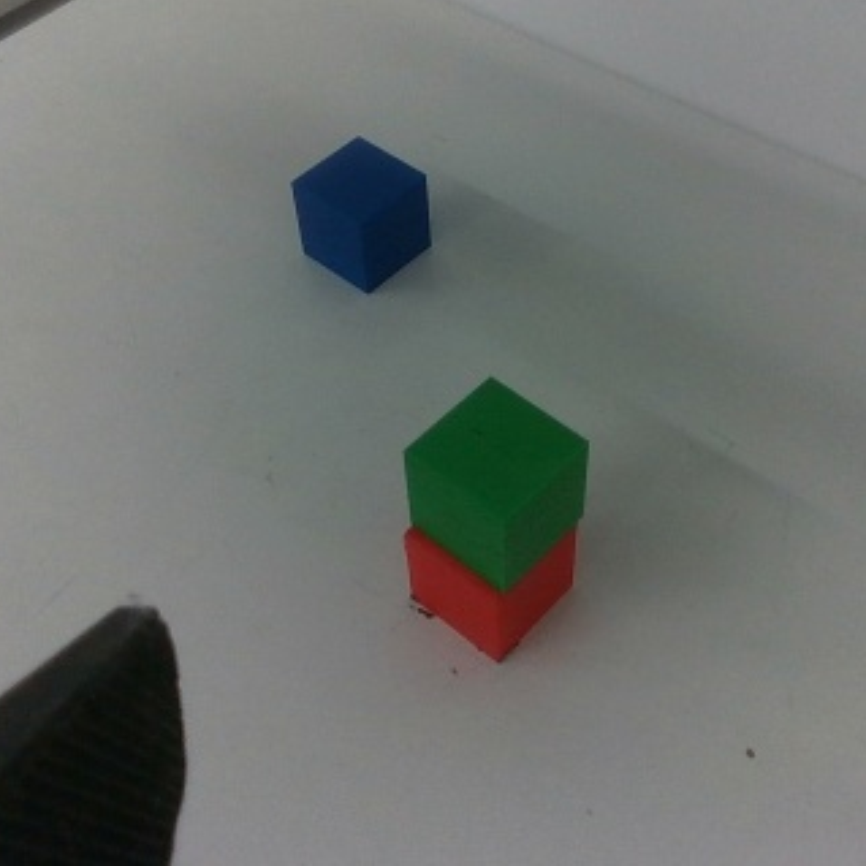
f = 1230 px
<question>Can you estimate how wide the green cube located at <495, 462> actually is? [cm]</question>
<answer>6.7 centimeters</answer>
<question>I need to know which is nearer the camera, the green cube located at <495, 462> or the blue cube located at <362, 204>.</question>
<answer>the green cube</answer>
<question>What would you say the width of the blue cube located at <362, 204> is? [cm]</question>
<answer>7.6 centimeters</answer>
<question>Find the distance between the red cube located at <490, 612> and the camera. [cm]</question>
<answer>48.8 centimeters</answer>
